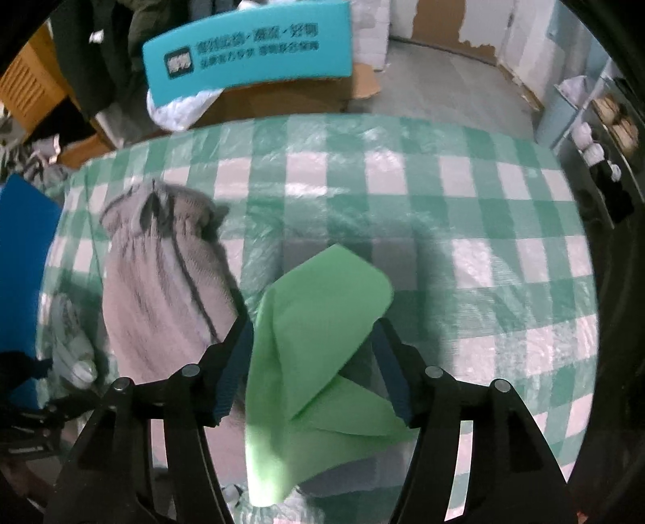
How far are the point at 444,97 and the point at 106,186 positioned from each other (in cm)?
106.3

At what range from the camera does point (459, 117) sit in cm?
67.5

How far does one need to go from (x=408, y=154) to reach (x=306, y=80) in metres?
0.274

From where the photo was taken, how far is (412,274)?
0.155 meters

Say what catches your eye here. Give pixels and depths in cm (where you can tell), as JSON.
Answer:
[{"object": "teal sign", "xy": [250, 48]}, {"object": "light green soft sheet", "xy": [318, 342], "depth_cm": 12.9}]

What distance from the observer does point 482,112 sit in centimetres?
68.5

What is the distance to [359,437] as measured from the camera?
10.8 cm

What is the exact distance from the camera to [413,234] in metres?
0.161

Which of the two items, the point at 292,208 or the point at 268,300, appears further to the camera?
the point at 292,208

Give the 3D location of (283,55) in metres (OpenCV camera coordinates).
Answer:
(-0.043, -0.307, 0.276)

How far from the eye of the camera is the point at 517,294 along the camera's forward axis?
13.5 centimetres

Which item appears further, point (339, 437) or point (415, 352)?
point (339, 437)

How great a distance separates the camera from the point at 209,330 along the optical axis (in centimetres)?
13.2

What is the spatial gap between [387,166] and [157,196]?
15.9 cm

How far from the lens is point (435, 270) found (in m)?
0.153

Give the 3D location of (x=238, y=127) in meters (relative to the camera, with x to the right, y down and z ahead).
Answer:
(-0.063, -0.115, 0.185)

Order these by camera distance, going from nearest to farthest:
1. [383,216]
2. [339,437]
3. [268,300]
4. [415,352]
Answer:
[415,352] → [339,437] → [268,300] → [383,216]

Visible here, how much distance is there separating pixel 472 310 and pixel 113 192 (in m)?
0.343
